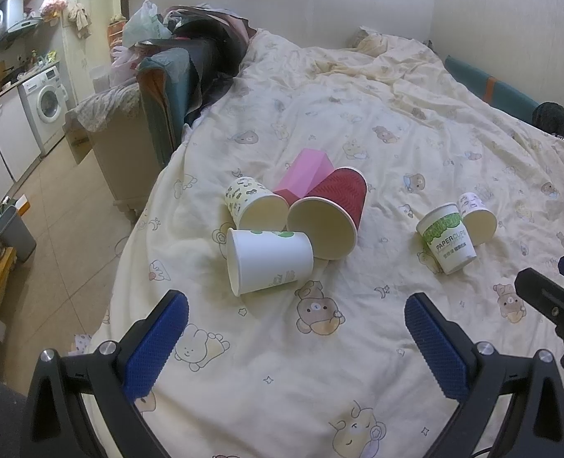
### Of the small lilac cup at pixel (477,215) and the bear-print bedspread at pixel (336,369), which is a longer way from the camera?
The small lilac cup.

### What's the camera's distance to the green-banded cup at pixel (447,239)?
284 mm.

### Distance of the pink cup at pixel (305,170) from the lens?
355 mm.

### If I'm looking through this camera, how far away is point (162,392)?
163 mm.

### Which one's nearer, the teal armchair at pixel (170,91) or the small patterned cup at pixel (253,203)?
The small patterned cup.

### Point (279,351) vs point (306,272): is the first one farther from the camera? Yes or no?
No.

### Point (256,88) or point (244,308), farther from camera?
Point (256,88).

